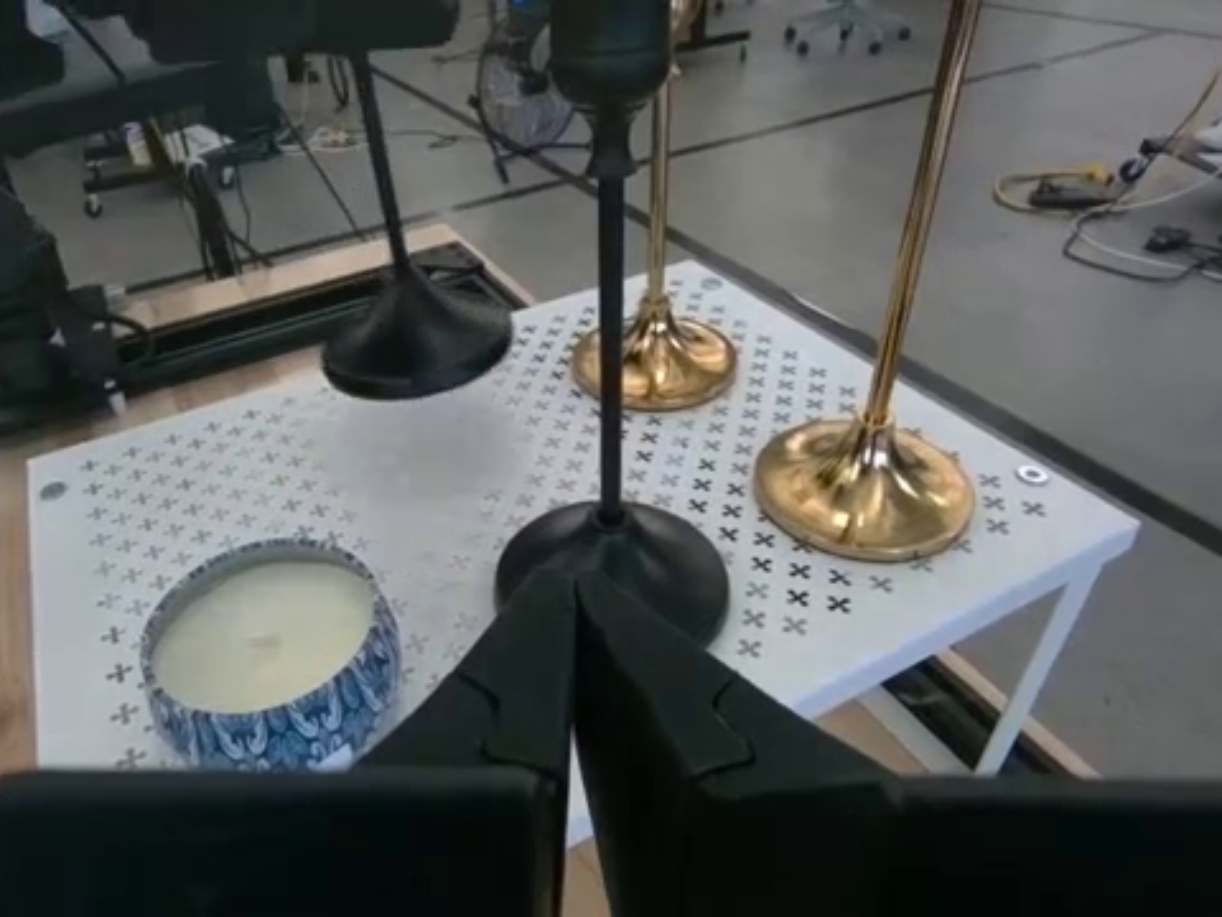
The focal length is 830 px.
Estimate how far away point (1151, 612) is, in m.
1.426
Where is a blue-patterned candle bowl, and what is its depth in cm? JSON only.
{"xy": [301, 734], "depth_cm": 18.3}
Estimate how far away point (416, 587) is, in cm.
25.7
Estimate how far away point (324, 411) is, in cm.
33.6
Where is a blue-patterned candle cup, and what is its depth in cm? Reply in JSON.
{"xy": [273, 638], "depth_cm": 19.9}
